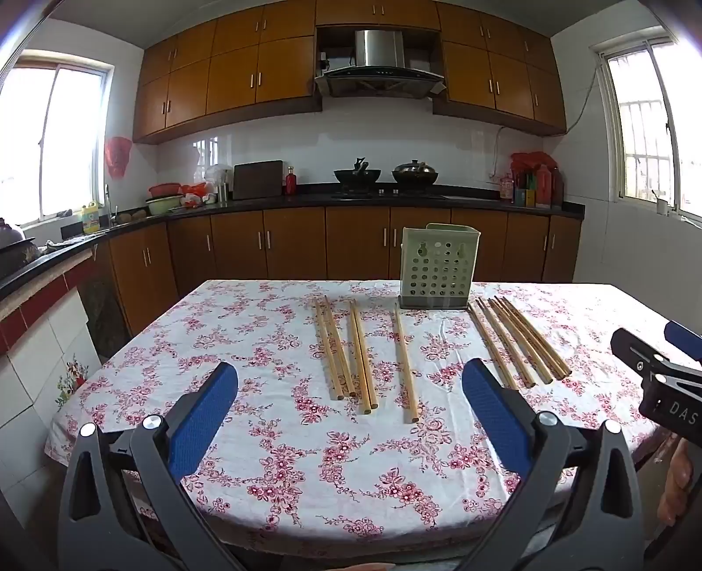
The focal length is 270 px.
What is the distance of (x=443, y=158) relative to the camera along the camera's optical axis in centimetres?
191.2

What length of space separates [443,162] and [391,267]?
1038 millimetres

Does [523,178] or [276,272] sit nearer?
[276,272]

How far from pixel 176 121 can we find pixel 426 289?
2189 millimetres

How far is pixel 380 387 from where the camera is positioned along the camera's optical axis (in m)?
0.285

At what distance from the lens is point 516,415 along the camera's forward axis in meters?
0.066

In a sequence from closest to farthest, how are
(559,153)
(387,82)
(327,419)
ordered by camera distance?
(327,419) → (387,82) → (559,153)

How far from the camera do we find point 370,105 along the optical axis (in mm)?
1783

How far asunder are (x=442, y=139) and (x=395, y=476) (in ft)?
7.386

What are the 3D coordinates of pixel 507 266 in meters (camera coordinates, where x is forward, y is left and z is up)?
(1.622, -1.074, 0.127)

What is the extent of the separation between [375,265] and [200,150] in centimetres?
183.6

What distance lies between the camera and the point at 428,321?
1.391 ft

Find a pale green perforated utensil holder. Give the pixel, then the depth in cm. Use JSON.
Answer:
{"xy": [439, 266], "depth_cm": 43.9}

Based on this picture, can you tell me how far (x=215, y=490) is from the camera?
0.491 feet

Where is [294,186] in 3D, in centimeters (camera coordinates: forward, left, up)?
(194.9, 42.5, 76.1)

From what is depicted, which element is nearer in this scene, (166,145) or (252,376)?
(252,376)

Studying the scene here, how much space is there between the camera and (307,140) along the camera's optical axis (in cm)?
189.1

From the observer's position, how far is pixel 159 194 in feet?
5.624

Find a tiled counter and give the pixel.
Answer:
(40, 308)
